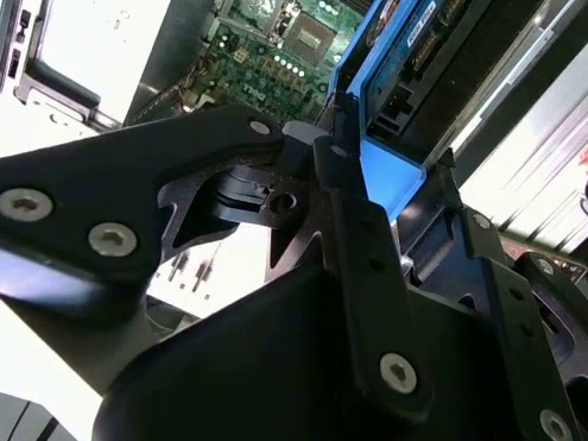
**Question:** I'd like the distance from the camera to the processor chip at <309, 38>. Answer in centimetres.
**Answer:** 48.0 centimetres

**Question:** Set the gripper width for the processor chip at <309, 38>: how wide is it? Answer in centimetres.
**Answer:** 4.2 centimetres

